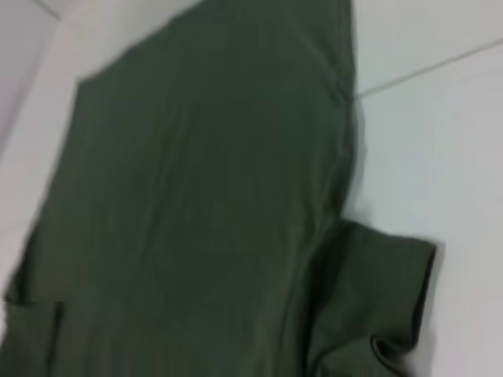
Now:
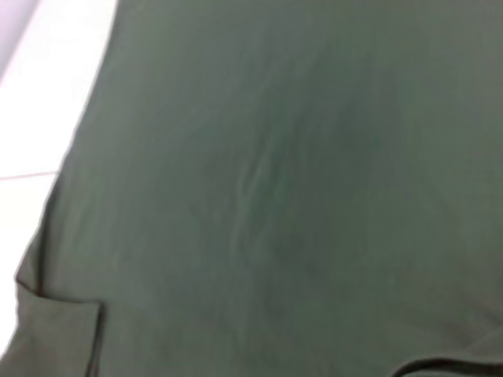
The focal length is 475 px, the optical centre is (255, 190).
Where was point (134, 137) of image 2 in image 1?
[84, 183]
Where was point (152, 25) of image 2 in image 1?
[95, 96]
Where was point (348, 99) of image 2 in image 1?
[212, 126]
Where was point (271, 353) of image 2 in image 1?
[164, 311]
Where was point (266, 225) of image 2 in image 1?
[164, 226]
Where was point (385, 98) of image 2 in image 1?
[232, 121]
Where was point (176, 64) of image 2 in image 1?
[111, 123]
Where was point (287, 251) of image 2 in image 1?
[175, 241]
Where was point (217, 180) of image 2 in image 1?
[135, 202]
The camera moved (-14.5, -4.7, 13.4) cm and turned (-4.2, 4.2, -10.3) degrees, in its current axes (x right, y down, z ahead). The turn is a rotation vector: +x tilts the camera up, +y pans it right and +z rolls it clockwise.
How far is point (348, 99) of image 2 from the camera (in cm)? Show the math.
In image 1: (212, 126)
Lens distortion: small
Without the rotation = (212, 126) rotated by (4.2, -4.2, 10.3) degrees = (192, 80)
Disparity in x = 192 − 348 = -156 px
Pixels from centre = 192 − 255 = -63 px
Depth = (focal length × move right − pixels from centre × move ahead) / disparity = (475 × (-14.5) − (-63) × 13.4) / (-156) = (-6887.5 − (-844.2)) / (-156) = -6043.3 / (-156) = 38.7 cm
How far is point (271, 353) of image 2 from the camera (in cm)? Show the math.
In image 1: (164, 311)
Lens distortion: small
Without the rotation = (164, 311) rotated by (4.2, -4.2, 10.3) degrees = (112, 255)
Disparity in x = 112 − 271 = -159 px
Pixels from centre = 112 − 255 = -143 px
Depth = (focal length × move right − pixels from centre × move ahead) / disparity = (475 × (-14.5) − (-143) × 13.4) / (-159) = (-6887.5 − (-1916.2)) / (-159) = -4971.3 / (-159) = 31.3 cm
